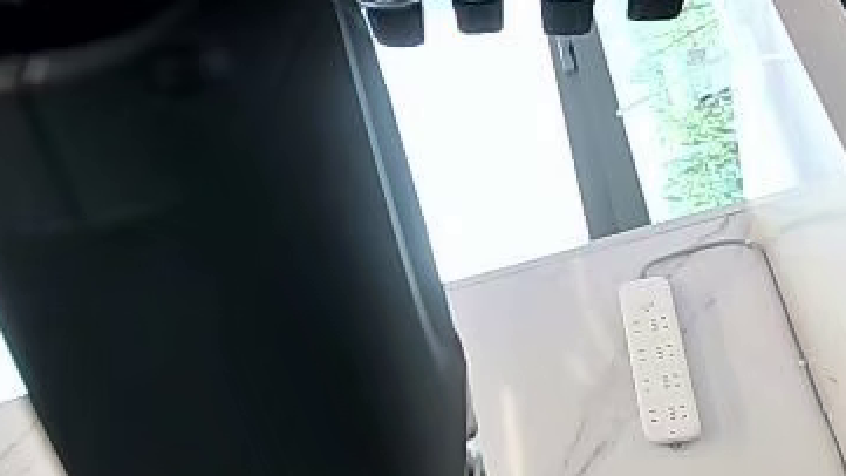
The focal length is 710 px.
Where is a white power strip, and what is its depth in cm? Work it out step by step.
Pixel: (662, 357)
Endpoints: (642, 278), (675, 443)
Size in pixels = √((675 − 642)² + (443 − 278)²) = 168 px
Real size ≈ 22.1 cm
Distance = focal length × real size ÷ size in pixels = 710 × 22.1 ÷ 168 = 93.4 cm
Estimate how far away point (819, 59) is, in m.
0.456
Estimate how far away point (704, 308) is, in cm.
97.0
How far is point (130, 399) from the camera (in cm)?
5.3
